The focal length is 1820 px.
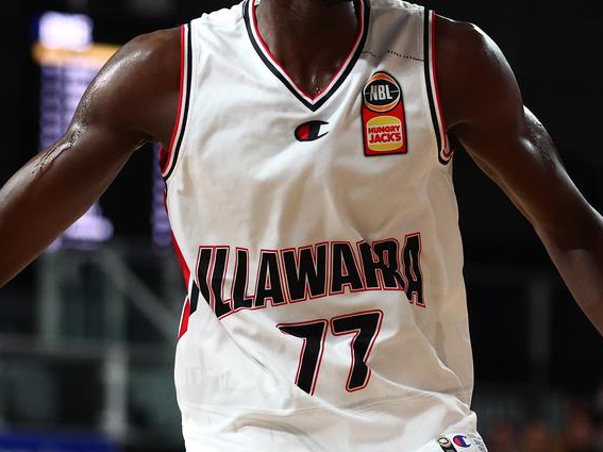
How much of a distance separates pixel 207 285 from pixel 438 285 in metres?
0.43

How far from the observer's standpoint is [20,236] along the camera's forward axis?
353cm

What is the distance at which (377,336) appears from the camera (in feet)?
10.8

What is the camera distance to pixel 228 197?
3.33m

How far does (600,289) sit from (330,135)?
1.90 ft

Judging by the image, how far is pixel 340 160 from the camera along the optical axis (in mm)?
3291

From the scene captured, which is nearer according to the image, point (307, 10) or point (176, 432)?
point (307, 10)

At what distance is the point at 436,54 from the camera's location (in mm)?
3409

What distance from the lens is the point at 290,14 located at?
11.3 feet

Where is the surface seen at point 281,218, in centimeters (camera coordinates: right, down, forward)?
(-4, -1, 330)

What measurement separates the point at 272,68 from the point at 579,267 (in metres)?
0.68

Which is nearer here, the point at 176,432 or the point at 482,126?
the point at 482,126

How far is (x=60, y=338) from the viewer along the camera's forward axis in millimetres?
13663

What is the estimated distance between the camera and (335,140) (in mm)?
3304

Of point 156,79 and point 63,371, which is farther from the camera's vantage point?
point 63,371

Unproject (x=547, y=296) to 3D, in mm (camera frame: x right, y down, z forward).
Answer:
(2022, 578, 15097)

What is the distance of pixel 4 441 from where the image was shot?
13.1 meters

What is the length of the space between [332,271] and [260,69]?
41cm

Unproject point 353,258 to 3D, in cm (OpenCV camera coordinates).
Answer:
(9, 6, 330)

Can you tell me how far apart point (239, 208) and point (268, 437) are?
1.37ft

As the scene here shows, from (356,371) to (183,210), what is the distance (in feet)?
1.47
